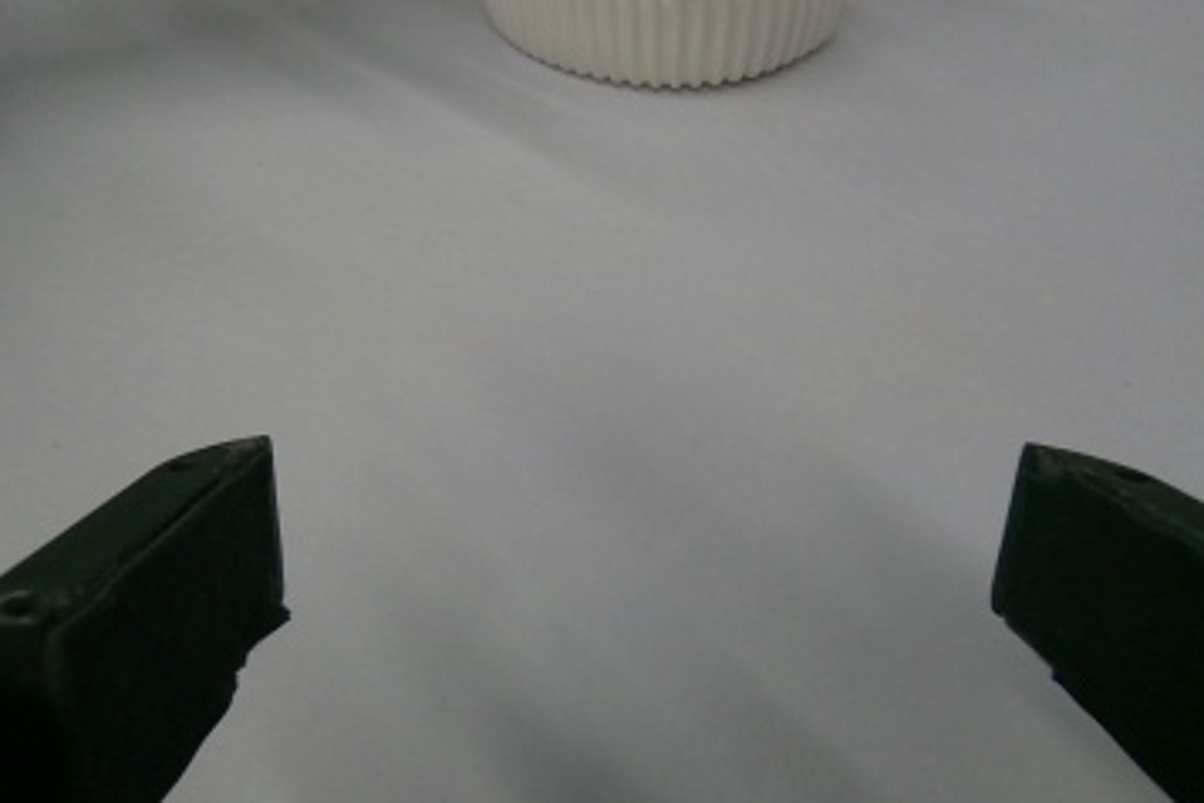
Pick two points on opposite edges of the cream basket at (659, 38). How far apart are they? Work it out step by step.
True size ≈ 11.6 cm
Edge pixels: (510, 43), (824, 43)
Apparent size = 824 - 510 = 314 px
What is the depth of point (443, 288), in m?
0.204
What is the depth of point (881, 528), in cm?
14.7
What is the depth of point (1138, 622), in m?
0.065
